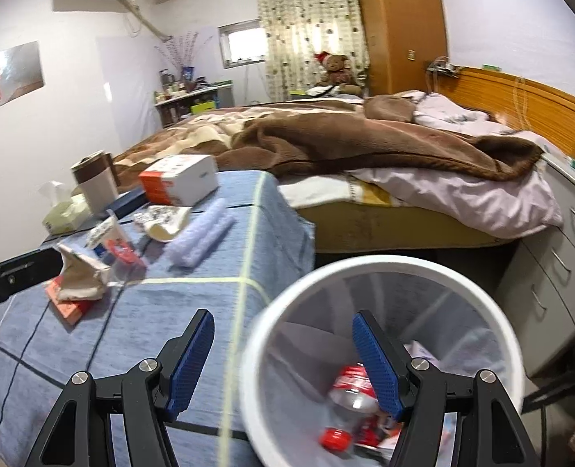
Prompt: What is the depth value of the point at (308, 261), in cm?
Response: 51.9cm

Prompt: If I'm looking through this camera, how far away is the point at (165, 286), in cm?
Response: 25.3cm

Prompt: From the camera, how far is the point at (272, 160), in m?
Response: 0.689m

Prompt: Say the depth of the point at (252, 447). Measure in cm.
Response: 13.1cm

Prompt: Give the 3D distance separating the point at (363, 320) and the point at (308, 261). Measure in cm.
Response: 41.7cm

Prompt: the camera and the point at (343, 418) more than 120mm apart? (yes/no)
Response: yes

